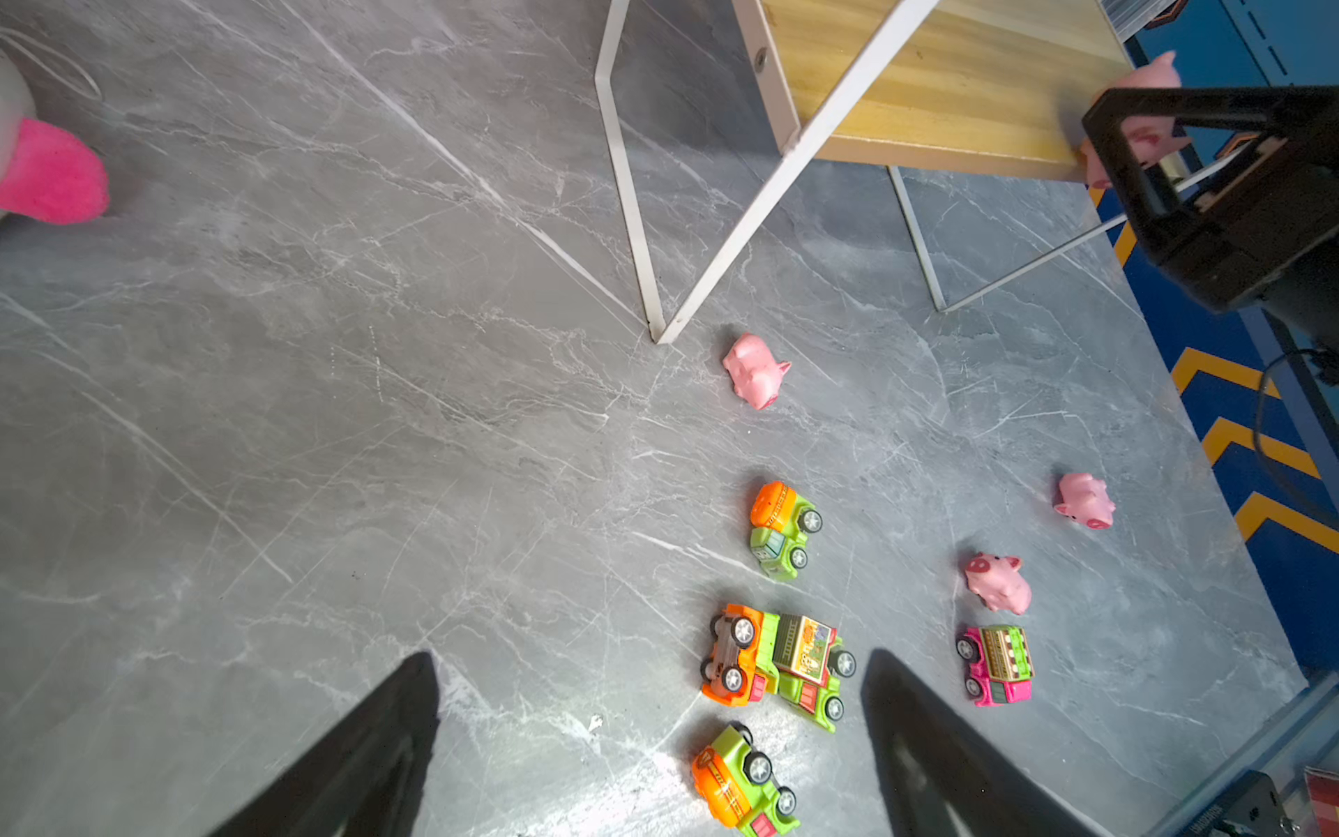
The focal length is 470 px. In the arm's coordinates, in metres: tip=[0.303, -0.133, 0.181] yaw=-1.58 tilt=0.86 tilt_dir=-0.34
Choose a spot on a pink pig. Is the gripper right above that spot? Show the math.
Pink pig: at (750, 364)
Where the gripper would land: (541, 619)
Error right in the image ≈ 0.119 m
Error up in the image ≈ 0.141 m
Image right, in the arm's axes = (cos(yaw), sin(yaw)) = (cos(-1.58), sin(-1.58)) = (-0.009, -1.000)
Image up, in the arm's axes = (-sin(yaw), cos(yaw)) = (1.000, -0.009)
Move = error right × image right + error up × image up = 0.119 × (-0.009, -1.000) + 0.141 × (1.000, -0.009) = (0.140, -0.120) m
Target = tip + move = (0.303, -0.133) + (0.140, -0.120) = (0.443, -0.253) m
Distance to move = √(0.140² + (-0.120)²) = 0.184 m
Lined up (within 0.02 m)? 0.184 ≥ 0.02, so no
